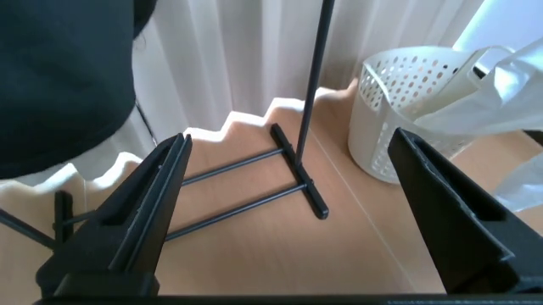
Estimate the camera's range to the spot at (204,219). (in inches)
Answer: Depth: 34.4 inches.
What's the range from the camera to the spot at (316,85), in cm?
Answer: Its depth is about 67.3 centimeters.
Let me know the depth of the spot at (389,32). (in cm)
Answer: The spot at (389,32) sits about 106.9 centimeters away.
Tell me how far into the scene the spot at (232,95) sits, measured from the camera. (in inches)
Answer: Roughly 41.1 inches.
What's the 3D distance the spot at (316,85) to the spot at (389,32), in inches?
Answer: Somewhere around 24.1 inches.
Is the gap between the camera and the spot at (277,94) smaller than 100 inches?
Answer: yes
